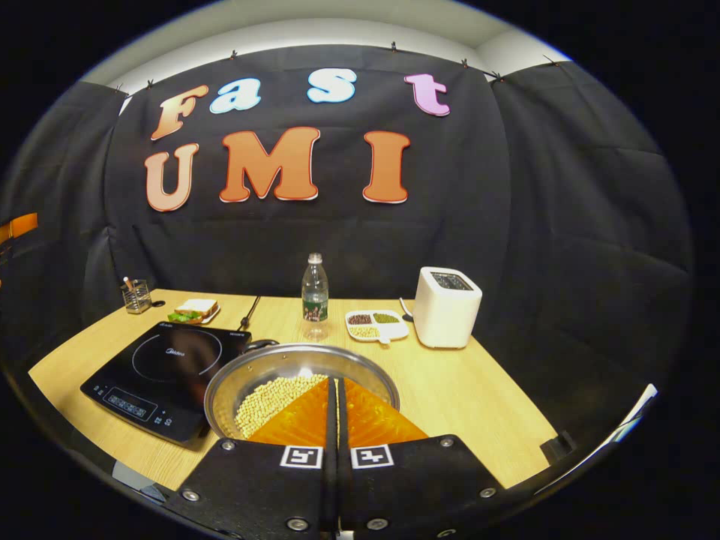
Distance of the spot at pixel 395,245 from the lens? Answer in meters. ~0.82 m
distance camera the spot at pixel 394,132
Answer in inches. ~28 in
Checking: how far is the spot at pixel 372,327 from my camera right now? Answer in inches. ~22 in
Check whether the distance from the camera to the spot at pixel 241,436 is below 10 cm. Nope
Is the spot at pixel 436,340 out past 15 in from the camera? Yep
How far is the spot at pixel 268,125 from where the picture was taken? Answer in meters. ~0.64 m
